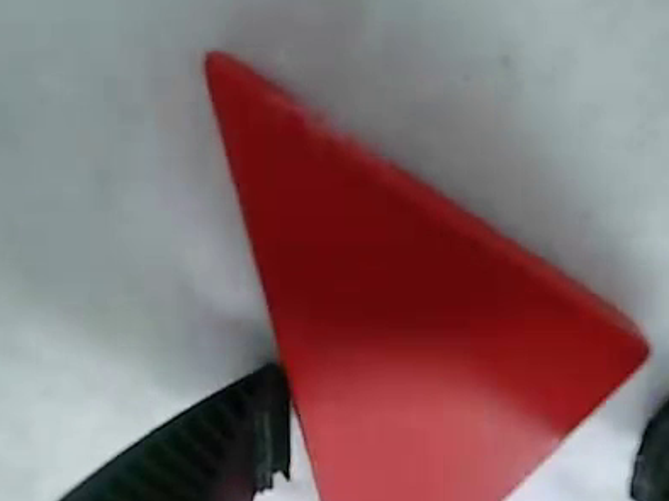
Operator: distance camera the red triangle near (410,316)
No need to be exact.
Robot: approximately 11 centimetres
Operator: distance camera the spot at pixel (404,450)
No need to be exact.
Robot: approximately 12 centimetres
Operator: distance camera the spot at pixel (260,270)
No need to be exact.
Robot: approximately 11 centimetres
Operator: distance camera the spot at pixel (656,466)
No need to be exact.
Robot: approximately 11 centimetres
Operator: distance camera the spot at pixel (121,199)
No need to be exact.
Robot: approximately 11 centimetres
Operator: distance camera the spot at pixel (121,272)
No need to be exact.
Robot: approximately 11 centimetres
